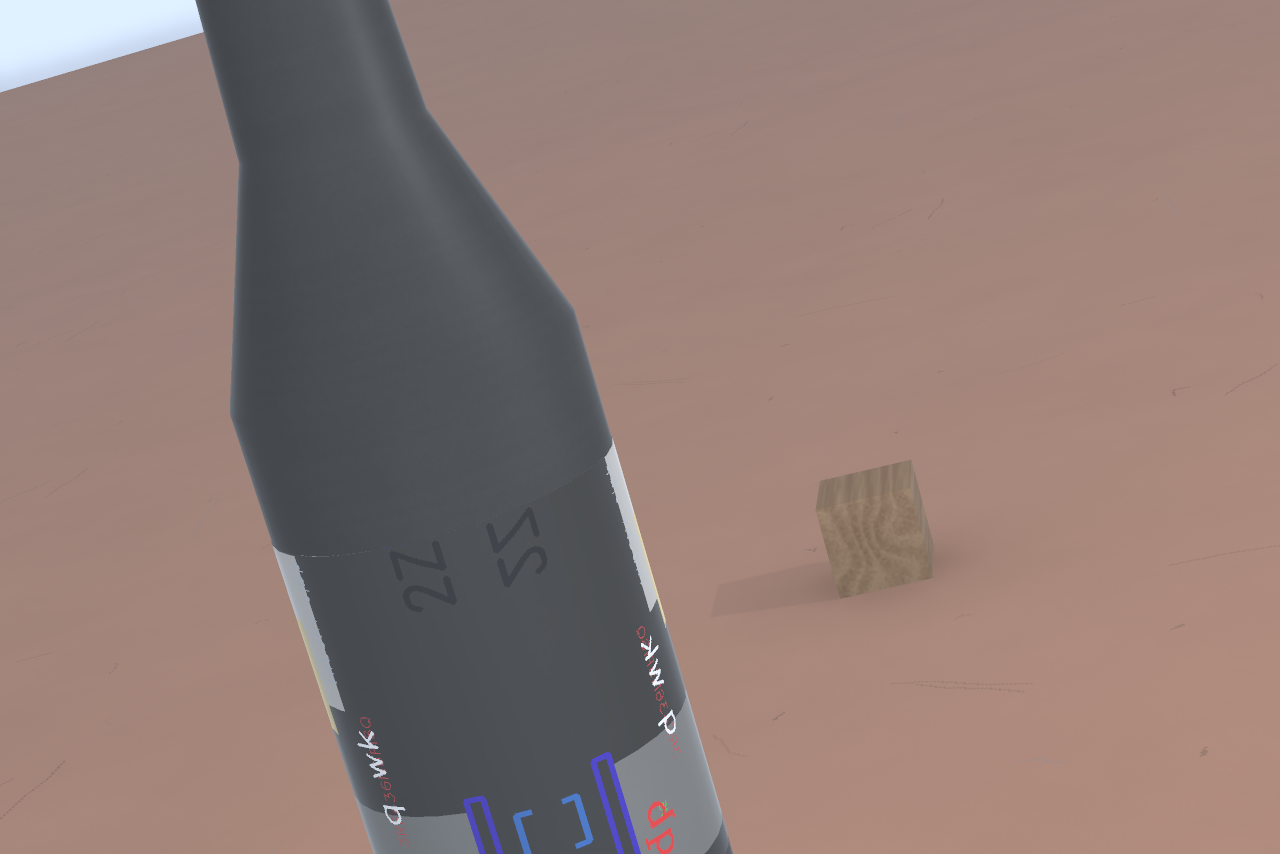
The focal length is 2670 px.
the point at (403, 607) camera range:
42.8 cm.
the cube located at (875, 529) depth from viewpoint:
69.2 cm.
the point at (436, 365) depth value:
42.0 cm.
the point at (1194, 217) depth from viewpoint:
99.9 cm.
the point at (520, 315) depth from viewpoint:
42.9 cm.
farther-by the point at (1050, 231) vs the point at (120, 757):
30.7 cm.
the point at (294, 369) z distance from camera:
42.4 cm.
